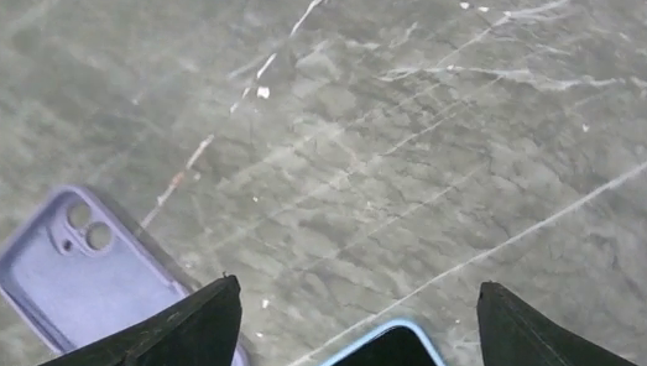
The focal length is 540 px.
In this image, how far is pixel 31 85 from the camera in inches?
13.45

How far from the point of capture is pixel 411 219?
29.0 cm

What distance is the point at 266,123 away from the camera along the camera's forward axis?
0.312 m

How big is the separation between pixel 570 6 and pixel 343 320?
0.695 ft

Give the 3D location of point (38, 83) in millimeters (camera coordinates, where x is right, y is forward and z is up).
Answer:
(-168, 341, 58)

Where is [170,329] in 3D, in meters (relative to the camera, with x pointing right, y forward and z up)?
(-0.029, 0.104, -0.028)

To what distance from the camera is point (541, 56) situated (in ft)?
0.942

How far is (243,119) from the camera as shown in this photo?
0.315m

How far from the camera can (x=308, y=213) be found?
30.1 centimetres

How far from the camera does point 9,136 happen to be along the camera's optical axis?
0.341m

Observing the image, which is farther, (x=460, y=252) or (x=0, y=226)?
(x=0, y=226)

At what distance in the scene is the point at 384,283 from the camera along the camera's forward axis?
28.8 cm

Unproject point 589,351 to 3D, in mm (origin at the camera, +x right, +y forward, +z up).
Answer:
(46, 87, -29)

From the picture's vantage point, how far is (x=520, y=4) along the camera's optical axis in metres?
0.292

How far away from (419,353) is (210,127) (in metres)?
0.171

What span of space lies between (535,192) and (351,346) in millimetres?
128

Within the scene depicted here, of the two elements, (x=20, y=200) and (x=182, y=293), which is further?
(x=20, y=200)

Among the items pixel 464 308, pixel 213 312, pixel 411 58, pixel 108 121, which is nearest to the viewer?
pixel 213 312

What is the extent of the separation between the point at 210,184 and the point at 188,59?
7.4cm

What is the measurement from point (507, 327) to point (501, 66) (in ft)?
0.698

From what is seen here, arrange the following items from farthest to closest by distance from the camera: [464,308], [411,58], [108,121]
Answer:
[108,121] → [411,58] → [464,308]

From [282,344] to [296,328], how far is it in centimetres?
1.2

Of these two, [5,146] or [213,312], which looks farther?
[5,146]
